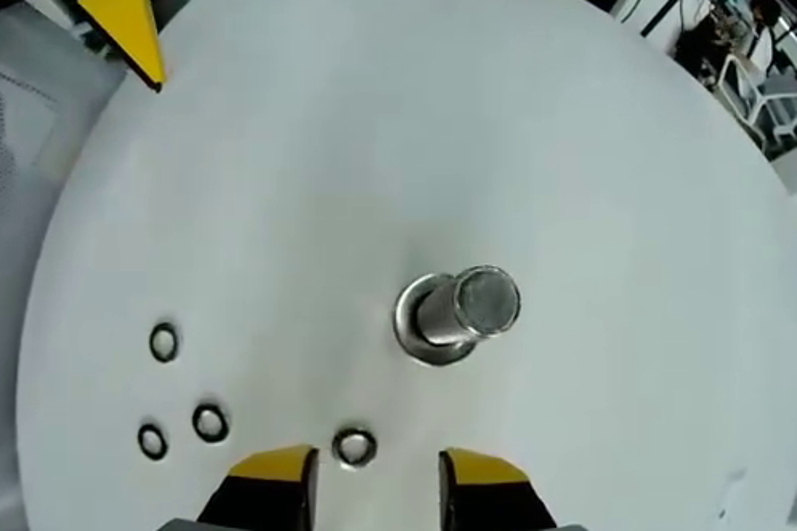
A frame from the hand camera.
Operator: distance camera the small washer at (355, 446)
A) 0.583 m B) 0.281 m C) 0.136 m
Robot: C) 0.136 m
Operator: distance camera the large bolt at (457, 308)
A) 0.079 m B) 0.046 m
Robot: A) 0.079 m
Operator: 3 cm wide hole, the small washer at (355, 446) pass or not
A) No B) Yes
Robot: B) Yes
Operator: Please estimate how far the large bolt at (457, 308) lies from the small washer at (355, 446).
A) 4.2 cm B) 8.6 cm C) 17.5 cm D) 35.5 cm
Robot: B) 8.6 cm
